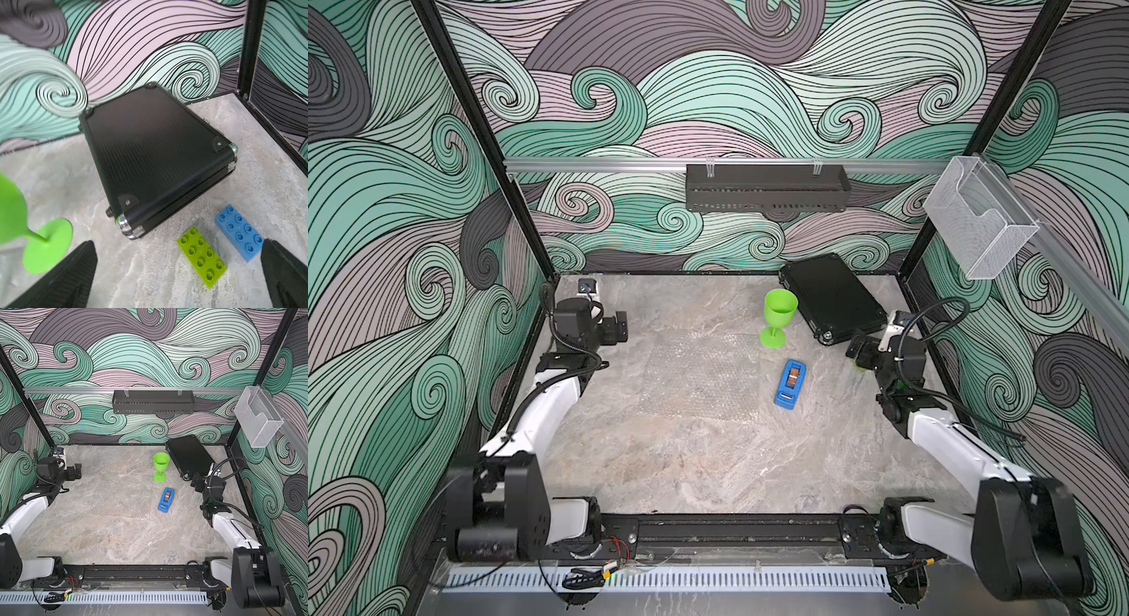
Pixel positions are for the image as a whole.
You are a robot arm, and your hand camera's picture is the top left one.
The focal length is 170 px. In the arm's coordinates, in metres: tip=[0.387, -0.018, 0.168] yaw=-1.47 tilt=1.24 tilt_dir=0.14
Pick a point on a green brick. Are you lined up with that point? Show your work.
Green brick: at (203, 257)
Spot straight below the gripper: (190, 295)
Error right in the picture ~ 0.020 m
Error up in the picture ~ 0.034 m
Picture right, in the arm's axes = (cos(yaw), sin(yaw)) = (cos(-1.47), sin(-1.47)) = (0.101, -0.995)
Picture up, in the arm's axes = (-sin(yaw), cos(yaw)) = (0.995, 0.101)
Move = error right * picture right + error up * picture up = 0.020 * (0.101, -0.995) + 0.034 * (0.995, 0.101) = (0.036, -0.016) m
New position = tip + move = (0.387, -0.018) + (0.036, -0.016) = (0.423, -0.034) m
Length of the move = sqrt(0.036**2 + (-0.016)**2) = 0.039 m
Lined up (within 0.02 m)? 0.039 >= 0.02, so no
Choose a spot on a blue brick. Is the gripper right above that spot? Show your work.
Blue brick: at (238, 232)
Spot straight below the gripper: (190, 295)
Error right in the picture ~ 0.072 m
Error up in the picture ~ 0.061 m
Picture right, in the arm's axes = (cos(yaw), sin(yaw)) = (cos(-1.47), sin(-1.47)) = (0.101, -0.995)
Picture up, in the arm's axes = (-sin(yaw), cos(yaw)) = (0.995, 0.101)
Move = error right * picture right + error up * picture up = 0.072 * (0.101, -0.995) + 0.061 * (0.995, 0.101) = (0.068, -0.065) m
New position = tip + move = (0.387, -0.018) + (0.068, -0.065) = (0.455, -0.083) m
Length of the move = sqrt(0.068**2 + (-0.065)**2) = 0.094 m
Lined up (within 0.02 m)? 0.094 >= 0.02, so no
